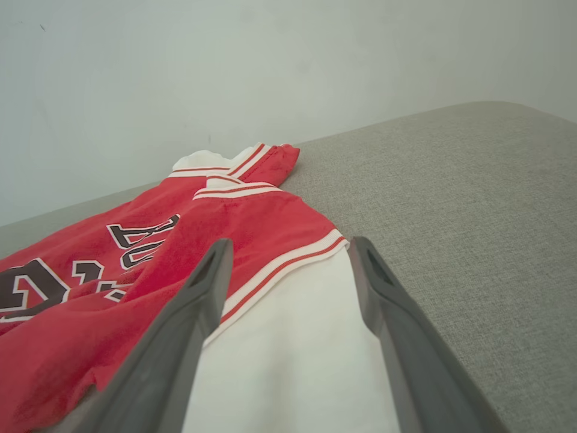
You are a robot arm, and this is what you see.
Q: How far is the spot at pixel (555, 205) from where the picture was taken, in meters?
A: 0.197 meters, roughly.
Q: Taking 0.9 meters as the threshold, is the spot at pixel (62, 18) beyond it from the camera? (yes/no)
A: No
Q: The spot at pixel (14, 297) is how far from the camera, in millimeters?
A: 218 millimeters, roughly.
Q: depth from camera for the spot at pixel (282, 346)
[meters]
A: It's 0.161 meters away.
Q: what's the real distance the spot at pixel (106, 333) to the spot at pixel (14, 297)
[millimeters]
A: ~122 millimeters
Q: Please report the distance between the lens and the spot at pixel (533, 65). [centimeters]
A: The camera is 53.0 centimeters from the spot at pixel (533, 65).
